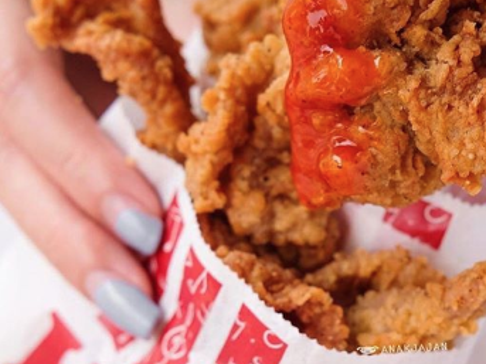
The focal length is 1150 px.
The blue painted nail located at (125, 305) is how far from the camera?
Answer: ~28 centimetres.
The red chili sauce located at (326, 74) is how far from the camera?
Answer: ~21 centimetres.
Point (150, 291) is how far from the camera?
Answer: ~29 centimetres.
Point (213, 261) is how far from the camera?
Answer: ~26 centimetres.
